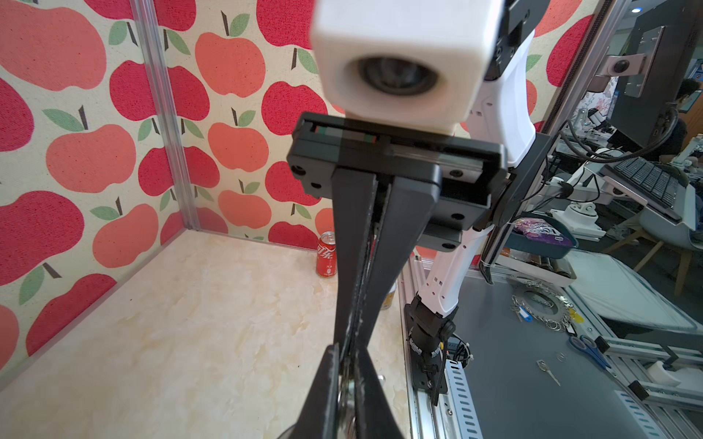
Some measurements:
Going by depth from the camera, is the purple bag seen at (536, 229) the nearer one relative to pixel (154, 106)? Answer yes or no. no
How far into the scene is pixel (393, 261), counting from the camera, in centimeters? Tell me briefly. Pixel (393, 261) has a depth from the camera of 9.6cm.
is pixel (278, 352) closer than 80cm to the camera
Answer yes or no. yes
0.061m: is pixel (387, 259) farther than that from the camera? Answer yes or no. yes
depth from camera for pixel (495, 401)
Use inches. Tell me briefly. Looking through the camera, pixel (495, 401) is about 19.7in away.
